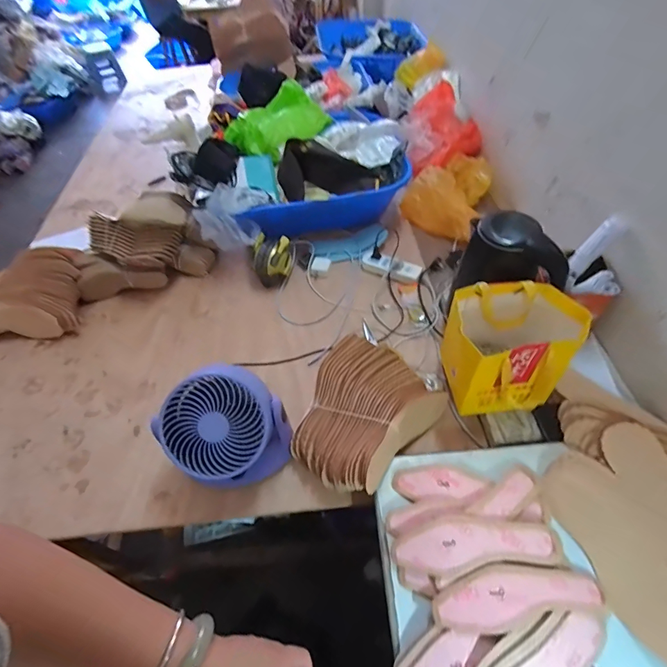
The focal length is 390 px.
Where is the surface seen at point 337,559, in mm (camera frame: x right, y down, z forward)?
(12, 701, 1197)

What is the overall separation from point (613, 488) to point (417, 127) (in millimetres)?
1191

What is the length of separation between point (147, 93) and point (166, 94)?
96mm

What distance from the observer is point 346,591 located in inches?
45.95

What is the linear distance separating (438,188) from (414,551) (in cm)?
97.7

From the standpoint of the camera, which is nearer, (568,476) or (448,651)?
(448,651)

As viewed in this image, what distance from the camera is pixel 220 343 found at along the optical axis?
3.210 feet

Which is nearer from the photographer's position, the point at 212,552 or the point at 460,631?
the point at 460,631

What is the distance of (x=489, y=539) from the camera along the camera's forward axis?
57.9 cm

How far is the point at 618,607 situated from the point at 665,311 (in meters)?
0.476

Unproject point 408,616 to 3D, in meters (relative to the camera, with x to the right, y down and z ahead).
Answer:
(0.108, 0.410, 0.559)

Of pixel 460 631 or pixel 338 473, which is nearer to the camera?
pixel 460 631

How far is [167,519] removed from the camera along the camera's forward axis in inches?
28.30

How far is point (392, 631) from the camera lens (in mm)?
554

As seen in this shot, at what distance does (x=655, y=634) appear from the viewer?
1.771 feet

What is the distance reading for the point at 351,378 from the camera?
0.769 metres

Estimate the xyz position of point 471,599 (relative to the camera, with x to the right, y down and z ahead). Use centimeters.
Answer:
(19.0, 36.7, 53.3)

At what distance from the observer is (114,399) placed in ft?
2.868

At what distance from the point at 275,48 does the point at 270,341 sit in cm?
145.0

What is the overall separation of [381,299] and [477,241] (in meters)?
0.316

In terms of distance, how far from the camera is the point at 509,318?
77.5 centimetres

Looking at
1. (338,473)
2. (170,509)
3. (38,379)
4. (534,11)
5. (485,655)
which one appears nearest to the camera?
(485,655)

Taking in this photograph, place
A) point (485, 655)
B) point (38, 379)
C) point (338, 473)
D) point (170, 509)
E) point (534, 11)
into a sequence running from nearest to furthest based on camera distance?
point (485, 655), point (338, 473), point (170, 509), point (38, 379), point (534, 11)
